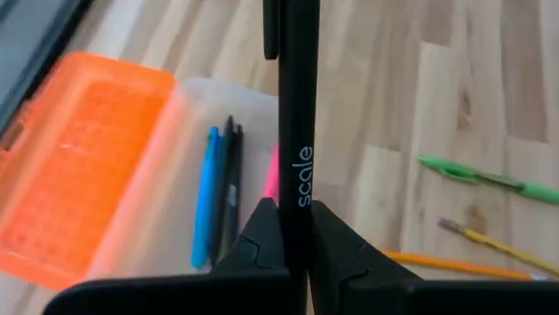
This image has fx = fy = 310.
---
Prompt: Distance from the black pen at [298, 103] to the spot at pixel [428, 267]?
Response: 252 mm

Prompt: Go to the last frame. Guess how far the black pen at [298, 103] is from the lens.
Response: 81 mm

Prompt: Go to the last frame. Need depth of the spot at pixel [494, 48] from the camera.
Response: 355 mm

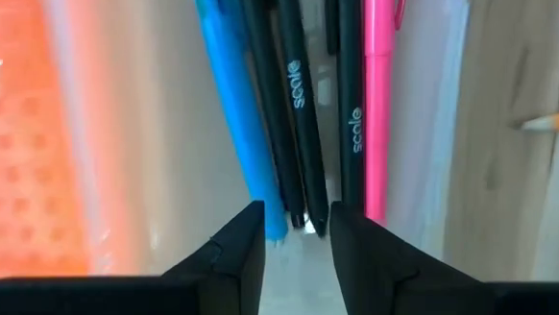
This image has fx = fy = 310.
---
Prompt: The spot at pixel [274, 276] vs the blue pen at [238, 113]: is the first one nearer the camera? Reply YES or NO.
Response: NO

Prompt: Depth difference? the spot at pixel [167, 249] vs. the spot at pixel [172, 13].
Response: 26 mm

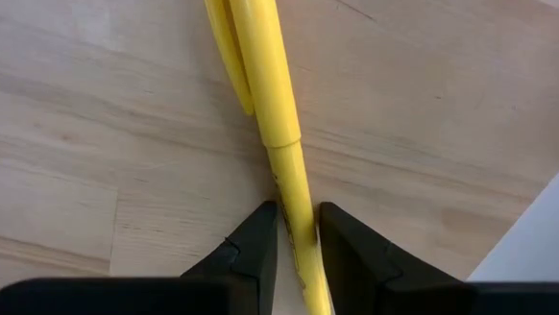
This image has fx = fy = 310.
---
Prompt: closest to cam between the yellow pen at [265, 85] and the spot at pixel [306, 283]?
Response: the yellow pen at [265, 85]

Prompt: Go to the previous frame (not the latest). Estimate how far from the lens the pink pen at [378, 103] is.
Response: 127 mm

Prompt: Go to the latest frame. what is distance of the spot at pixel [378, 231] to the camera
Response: 101 mm

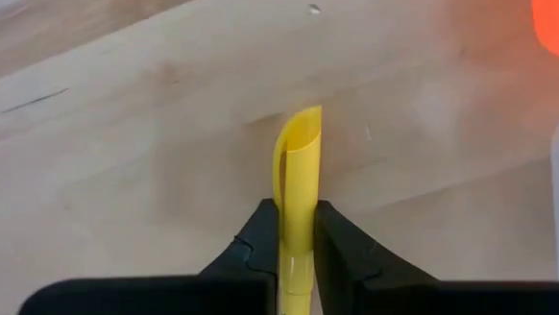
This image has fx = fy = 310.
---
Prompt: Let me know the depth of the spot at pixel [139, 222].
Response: 114 mm

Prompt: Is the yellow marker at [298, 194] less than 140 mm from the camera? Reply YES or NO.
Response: YES

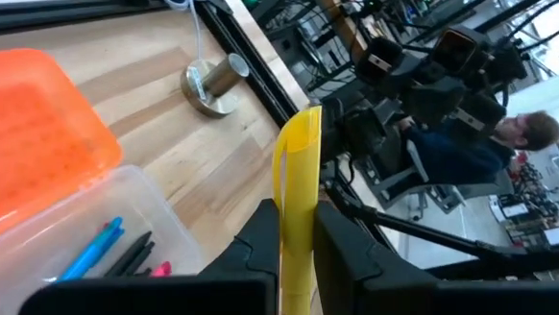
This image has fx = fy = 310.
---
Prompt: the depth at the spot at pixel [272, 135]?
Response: 582 mm

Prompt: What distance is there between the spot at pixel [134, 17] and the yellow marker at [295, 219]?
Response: 464 mm

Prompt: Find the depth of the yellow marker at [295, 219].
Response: 96 mm

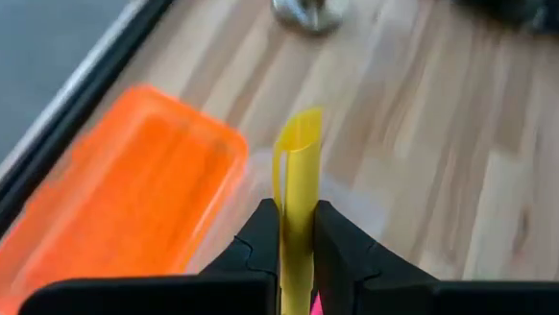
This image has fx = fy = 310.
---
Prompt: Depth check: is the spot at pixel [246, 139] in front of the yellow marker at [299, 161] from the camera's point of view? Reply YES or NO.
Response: NO

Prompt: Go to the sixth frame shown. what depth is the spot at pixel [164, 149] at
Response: 309 mm

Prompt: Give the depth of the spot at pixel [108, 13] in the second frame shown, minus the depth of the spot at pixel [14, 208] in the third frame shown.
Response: 35 mm

